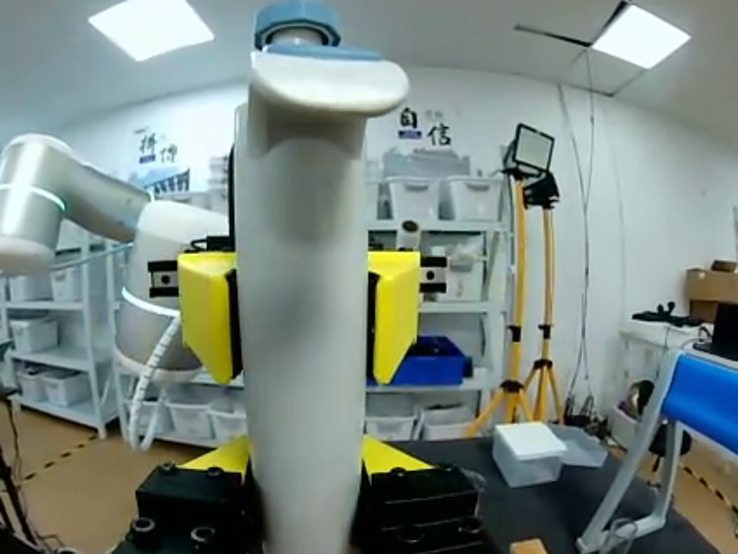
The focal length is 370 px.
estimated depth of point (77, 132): 240.9 cm
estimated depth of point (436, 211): 191.4 cm
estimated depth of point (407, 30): 195.4 cm
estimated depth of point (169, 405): 183.3 cm
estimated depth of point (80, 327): 236.7 cm
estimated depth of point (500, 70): 235.2 cm
